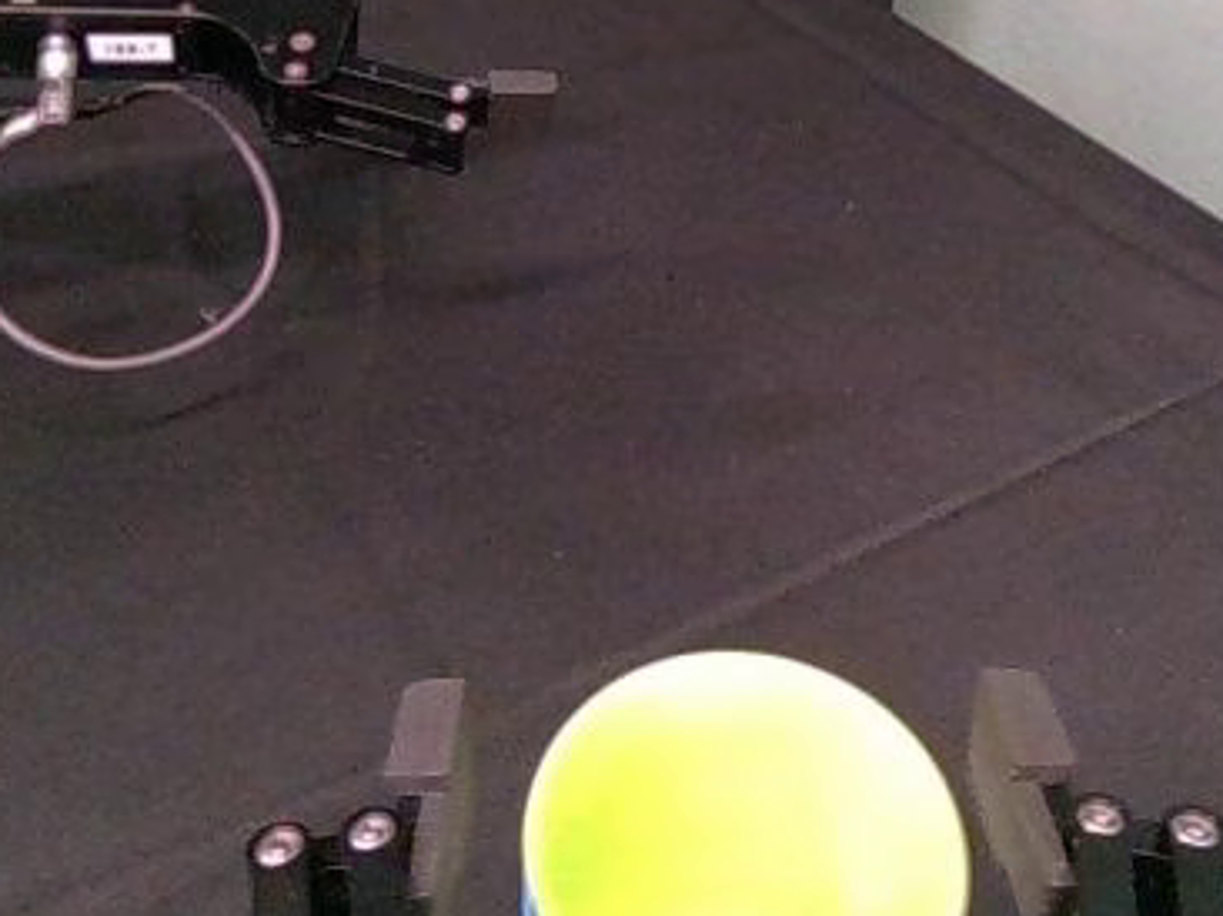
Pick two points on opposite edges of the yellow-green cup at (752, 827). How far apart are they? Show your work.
Real size ≈ 6.4 cm
Endpoints: (523, 834), (961, 821)
Size in pixels = √((961 - 523)² + (834 - 821)²) = 438 px
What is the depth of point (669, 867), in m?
0.219
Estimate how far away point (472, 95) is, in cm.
34.8
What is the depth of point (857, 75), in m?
0.589
